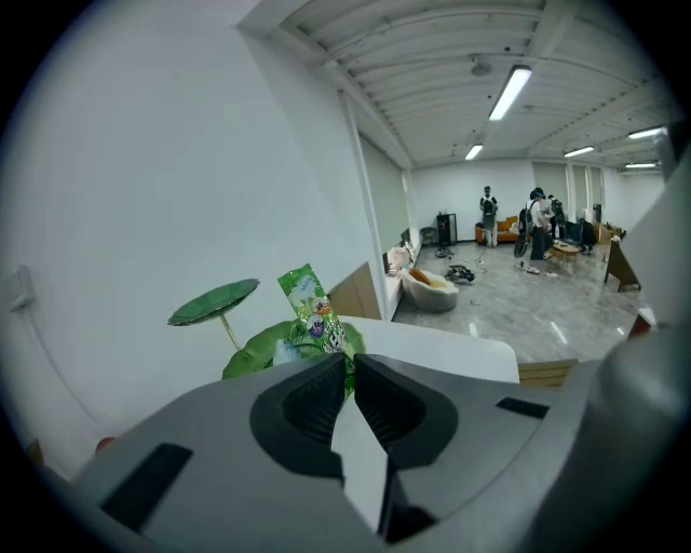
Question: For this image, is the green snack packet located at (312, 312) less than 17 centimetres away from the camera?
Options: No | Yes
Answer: Yes

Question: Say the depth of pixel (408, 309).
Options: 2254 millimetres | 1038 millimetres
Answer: 2254 millimetres

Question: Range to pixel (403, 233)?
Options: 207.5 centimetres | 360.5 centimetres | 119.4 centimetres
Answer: 360.5 centimetres

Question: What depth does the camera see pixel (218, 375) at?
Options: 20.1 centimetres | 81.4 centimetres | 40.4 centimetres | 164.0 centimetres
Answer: 40.4 centimetres

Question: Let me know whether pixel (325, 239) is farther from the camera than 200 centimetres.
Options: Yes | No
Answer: No

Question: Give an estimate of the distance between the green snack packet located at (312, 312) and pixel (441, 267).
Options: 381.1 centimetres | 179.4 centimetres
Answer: 381.1 centimetres

